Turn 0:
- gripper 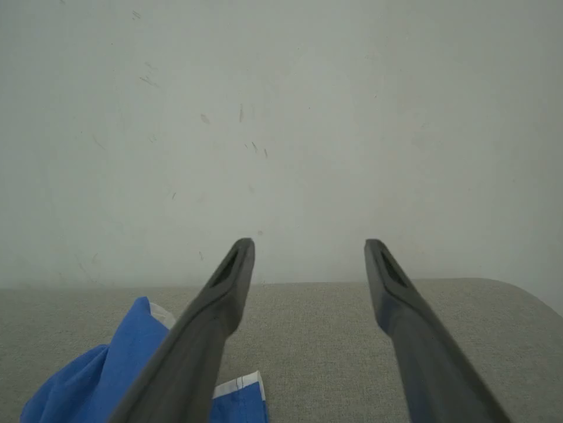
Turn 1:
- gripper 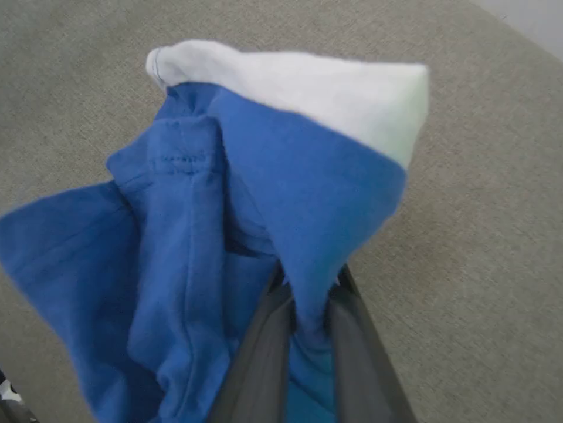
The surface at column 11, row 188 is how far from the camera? approximately 0.219 m
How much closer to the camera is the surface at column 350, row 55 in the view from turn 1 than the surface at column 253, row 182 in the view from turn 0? 0.308 m
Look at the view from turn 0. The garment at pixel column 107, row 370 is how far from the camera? approximately 0.238 m
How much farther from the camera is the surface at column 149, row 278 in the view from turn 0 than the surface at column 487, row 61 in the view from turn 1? 0.419 m
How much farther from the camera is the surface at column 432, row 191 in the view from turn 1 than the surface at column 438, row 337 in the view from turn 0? 0.127 m
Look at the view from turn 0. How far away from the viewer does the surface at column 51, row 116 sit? approximately 0.526 m
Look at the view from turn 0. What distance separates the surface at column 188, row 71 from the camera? approximately 0.469 m
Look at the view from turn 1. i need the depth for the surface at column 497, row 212 approximately 0.181 m
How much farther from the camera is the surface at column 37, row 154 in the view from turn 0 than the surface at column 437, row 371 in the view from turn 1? 0.397 m
